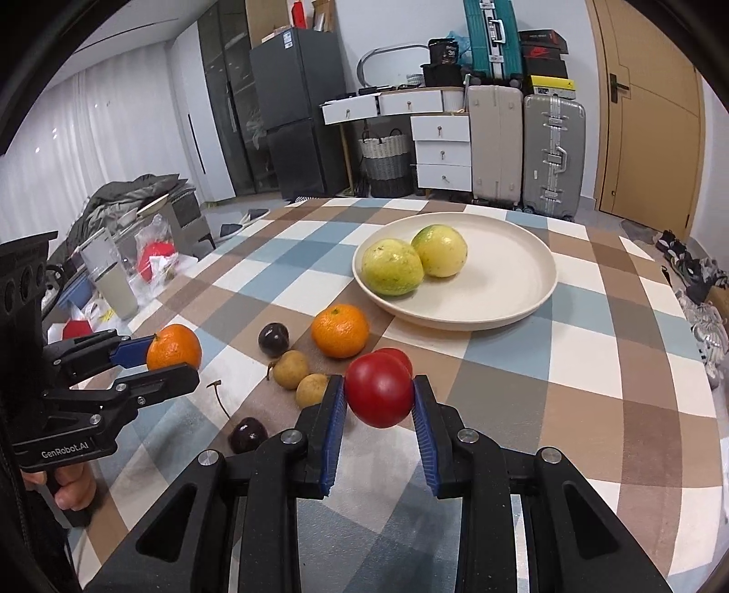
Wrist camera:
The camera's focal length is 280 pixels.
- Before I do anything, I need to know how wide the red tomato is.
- It measures about 2.8 centimeters.
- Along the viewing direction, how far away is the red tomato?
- Its depth is about 10.5 centimeters.
